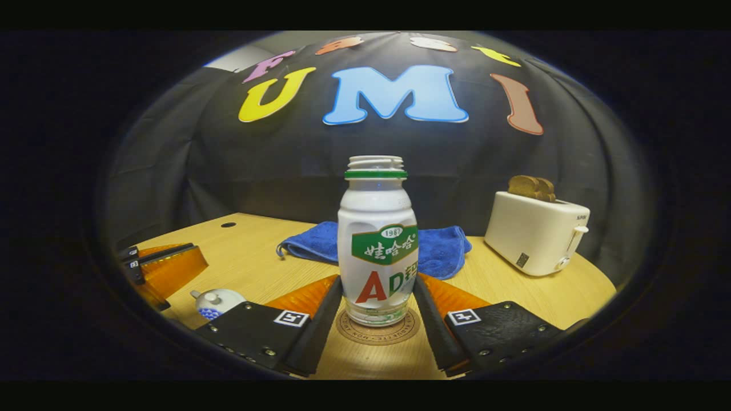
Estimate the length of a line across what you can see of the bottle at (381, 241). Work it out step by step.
Real span ≈ 5.3 cm
Edge pixels: (337, 241), (417, 241)
Apparent span = 417 − 337 = 80 px
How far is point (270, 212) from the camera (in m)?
0.60
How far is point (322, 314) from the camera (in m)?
0.08
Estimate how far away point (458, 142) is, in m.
0.34
